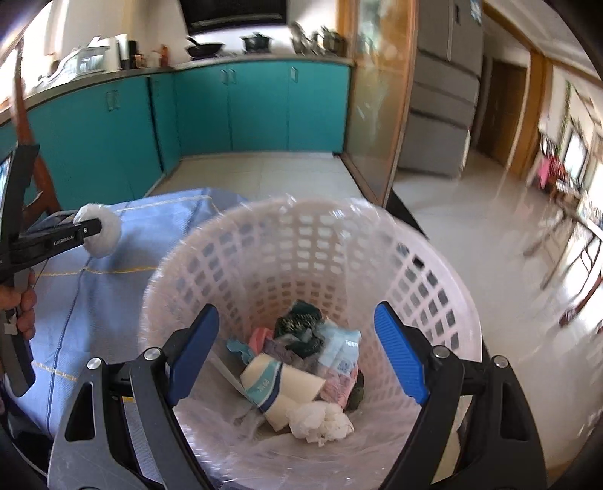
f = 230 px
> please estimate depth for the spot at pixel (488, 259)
36.7 in from the camera.
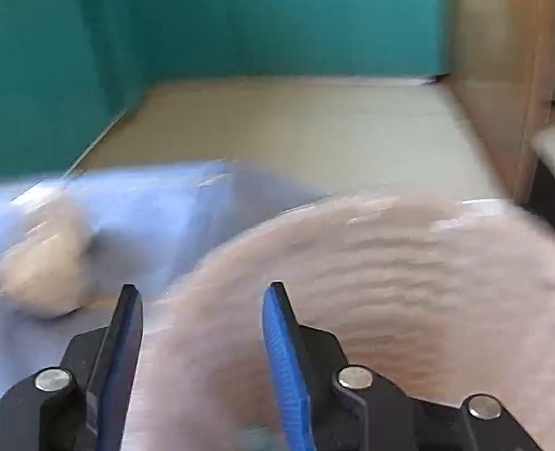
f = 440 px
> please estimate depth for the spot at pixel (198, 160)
52.4 in from the camera.
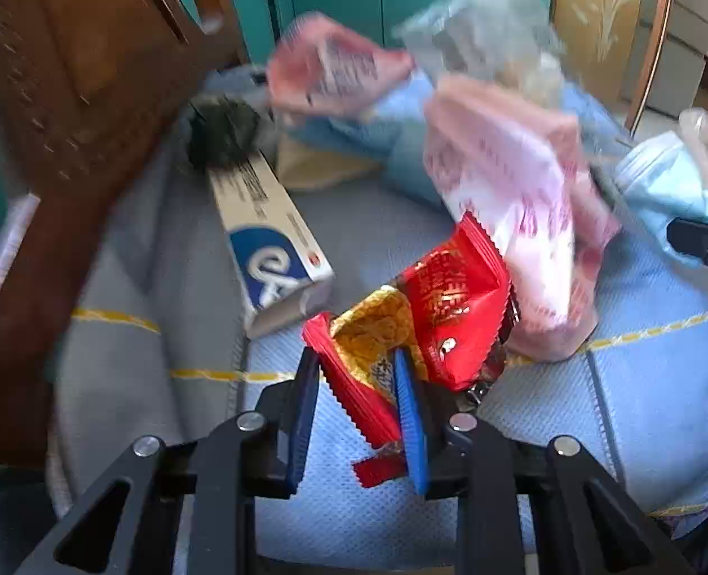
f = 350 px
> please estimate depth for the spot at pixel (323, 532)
3.6 in from the camera.
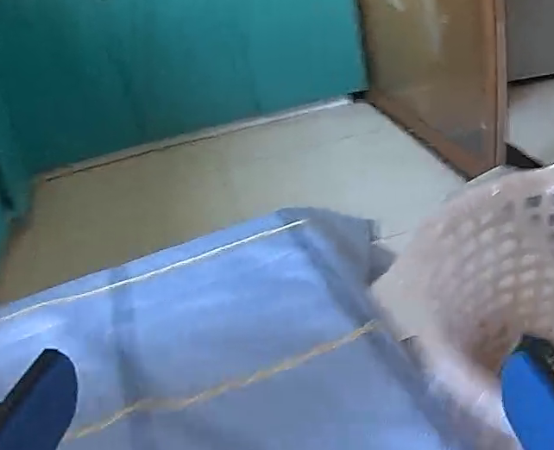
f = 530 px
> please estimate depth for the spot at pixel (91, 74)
65.4 in from the camera.
